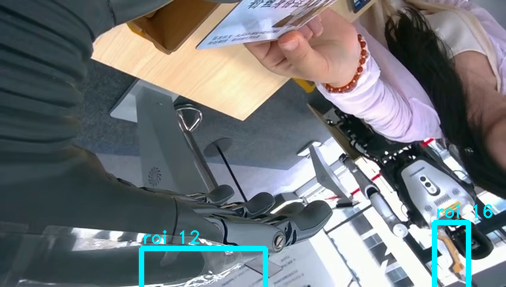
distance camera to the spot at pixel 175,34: 272 millimeters
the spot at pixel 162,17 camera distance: 271 millimeters
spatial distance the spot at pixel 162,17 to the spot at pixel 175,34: 21 millimeters
